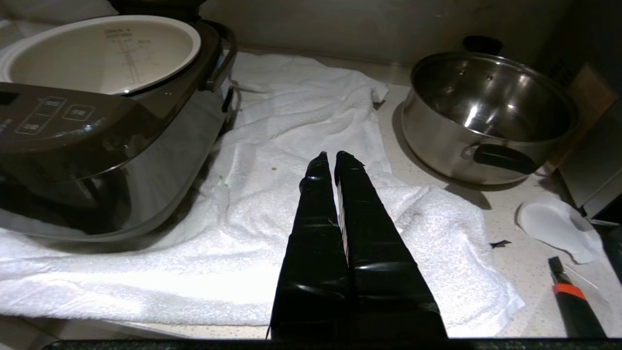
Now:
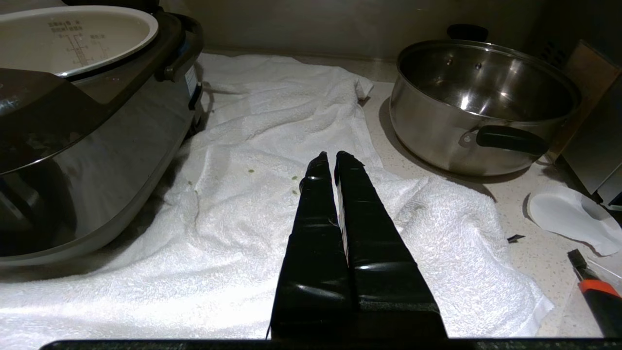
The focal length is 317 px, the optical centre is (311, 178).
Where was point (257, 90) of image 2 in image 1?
[281, 90]
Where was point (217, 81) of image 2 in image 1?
[245, 80]
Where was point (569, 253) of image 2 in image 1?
[550, 260]
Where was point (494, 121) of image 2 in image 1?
[493, 140]
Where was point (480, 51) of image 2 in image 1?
[492, 64]
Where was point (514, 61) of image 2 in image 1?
[523, 76]
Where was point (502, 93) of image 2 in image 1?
[510, 105]
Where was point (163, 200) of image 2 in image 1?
[198, 191]
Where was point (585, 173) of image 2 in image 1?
[576, 187]
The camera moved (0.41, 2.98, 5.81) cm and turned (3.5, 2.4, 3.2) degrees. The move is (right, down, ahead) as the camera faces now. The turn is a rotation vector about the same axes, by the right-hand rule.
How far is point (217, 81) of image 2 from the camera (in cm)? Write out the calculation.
Same point in image 1: (245, 80)
Lens distortion: small
Corrected for the turn = (245, 80) rotated by (-3.5, -2.4, -3.2) degrees = (227, 104)
Disparity in y = 104 - 81 = 23 px
Pixels from centre = 104 - 178 = -74 px
Depth = (focal length * move down - pixels from centre * move ahead) / disparity = (317 * 2.98 - (-74) * 5.81) / 23 = (944.66 - (-429.94)) / 23 = 1374.6 / 23 = 59.8 cm
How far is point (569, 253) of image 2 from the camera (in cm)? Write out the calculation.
Same point in image 1: (550, 260)
Lens distortion: small
Corrected for the turn = (550, 260) rotated by (-3.5, -2.4, -3.2) degrees = (538, 265)
Disparity in x = 538 - 569 = -31 px
Pixels from centre = 538 - 311 = 227 px
Depth = (focal length * move right - pixels from centre * move ahead) / disparity = (317 * 0.41 - 227 * 5.81) / (-31) = (129.97 - 1318.87) / (-31) = -1188.9 / (-31) = 38.4 cm
